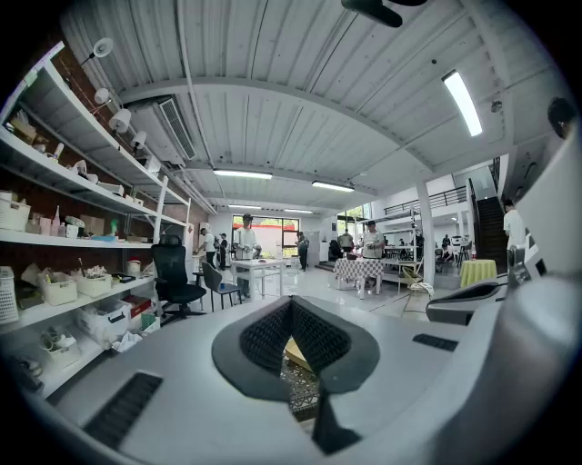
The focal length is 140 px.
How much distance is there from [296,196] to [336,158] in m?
2.334

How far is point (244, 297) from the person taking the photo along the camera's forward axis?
2.419 m

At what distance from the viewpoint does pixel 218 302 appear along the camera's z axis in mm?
2070

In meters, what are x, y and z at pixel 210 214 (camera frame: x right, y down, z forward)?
(-3.322, -0.634, 5.294)

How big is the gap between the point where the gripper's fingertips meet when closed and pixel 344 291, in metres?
3.274

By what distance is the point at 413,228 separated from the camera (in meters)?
2.438

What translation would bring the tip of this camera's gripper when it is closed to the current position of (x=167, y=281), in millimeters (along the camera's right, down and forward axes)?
(-1533, 594, 1212)

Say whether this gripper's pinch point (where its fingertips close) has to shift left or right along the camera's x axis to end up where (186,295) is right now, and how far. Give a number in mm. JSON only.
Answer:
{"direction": "left", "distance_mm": 1169}

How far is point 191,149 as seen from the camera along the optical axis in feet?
6.085

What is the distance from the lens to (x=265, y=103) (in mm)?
1420

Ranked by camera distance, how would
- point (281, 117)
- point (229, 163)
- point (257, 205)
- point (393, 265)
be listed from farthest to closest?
1. point (257, 205)
2. point (393, 265)
3. point (229, 163)
4. point (281, 117)

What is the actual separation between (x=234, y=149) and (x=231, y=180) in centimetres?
136.4

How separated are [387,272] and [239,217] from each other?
18.367 ft

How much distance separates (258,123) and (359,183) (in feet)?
10.443

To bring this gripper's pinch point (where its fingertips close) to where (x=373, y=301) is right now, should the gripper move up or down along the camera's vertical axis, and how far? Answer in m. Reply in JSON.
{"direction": "down", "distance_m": 1.256}

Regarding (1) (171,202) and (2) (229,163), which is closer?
(1) (171,202)

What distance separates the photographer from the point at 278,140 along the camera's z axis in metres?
2.163

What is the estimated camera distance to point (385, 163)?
2.554 m

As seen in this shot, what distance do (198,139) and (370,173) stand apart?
152.57 inches

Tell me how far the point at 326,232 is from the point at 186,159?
5538 mm

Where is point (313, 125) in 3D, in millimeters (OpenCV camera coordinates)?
(374, -1627, 1816)

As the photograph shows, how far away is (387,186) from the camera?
3.585 metres

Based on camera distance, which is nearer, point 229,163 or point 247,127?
point 247,127

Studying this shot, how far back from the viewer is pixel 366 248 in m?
2.890

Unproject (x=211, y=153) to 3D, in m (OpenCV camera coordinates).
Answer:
(-1.590, -1.573, 2.360)

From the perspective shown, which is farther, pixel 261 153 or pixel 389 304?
pixel 261 153

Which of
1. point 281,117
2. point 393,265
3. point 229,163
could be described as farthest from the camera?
point 393,265
